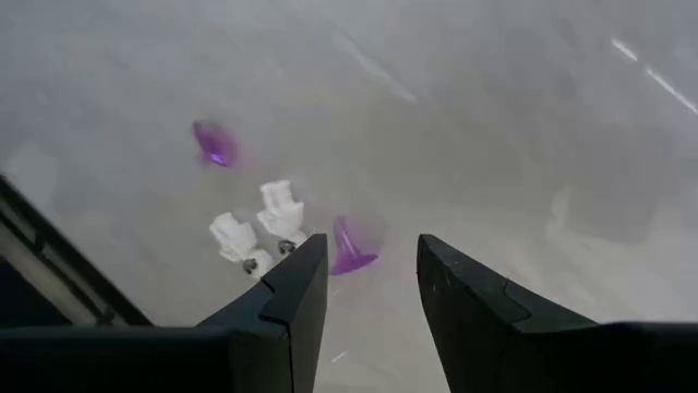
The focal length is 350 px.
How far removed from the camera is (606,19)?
101mm

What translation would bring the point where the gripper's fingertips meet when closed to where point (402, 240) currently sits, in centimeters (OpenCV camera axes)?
(1.3, 0.0, 3.6)

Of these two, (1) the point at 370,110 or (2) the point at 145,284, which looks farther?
(2) the point at 145,284

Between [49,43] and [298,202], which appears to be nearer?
[298,202]

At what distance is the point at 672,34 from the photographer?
9.7 cm

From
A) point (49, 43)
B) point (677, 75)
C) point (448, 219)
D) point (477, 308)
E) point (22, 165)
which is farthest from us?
point (22, 165)

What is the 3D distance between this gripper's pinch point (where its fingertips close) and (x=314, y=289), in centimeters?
3.6

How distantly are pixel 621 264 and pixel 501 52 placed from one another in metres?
0.081

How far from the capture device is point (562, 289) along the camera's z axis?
0.127m

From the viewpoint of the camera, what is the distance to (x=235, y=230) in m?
0.169

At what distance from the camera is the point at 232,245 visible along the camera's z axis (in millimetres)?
169

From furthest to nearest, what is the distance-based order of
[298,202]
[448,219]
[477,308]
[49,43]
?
[49,43] > [298,202] > [448,219] > [477,308]

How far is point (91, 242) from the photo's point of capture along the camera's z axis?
0.226 m

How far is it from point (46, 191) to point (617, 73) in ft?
0.993

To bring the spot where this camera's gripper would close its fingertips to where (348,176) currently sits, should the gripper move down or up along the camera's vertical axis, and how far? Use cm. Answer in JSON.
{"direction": "up", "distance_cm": 2.6}

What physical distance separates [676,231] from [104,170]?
0.851 feet

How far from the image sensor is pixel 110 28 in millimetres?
169

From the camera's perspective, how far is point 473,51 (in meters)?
0.115

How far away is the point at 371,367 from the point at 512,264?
0.280 feet

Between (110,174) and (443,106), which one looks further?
(110,174)

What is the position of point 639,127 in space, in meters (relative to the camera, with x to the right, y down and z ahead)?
(0.088, -0.021, 0.105)

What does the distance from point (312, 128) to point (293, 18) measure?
42 mm

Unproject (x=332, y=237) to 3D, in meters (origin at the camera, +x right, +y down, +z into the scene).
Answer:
(-0.006, 0.018, 0.157)

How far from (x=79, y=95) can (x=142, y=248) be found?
0.091 meters

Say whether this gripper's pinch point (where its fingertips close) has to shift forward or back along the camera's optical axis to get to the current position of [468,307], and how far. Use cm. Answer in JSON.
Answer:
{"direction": "back", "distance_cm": 3.5}

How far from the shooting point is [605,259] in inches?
4.69

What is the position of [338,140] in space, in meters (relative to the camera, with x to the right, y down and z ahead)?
(-0.003, -0.022, 0.142)
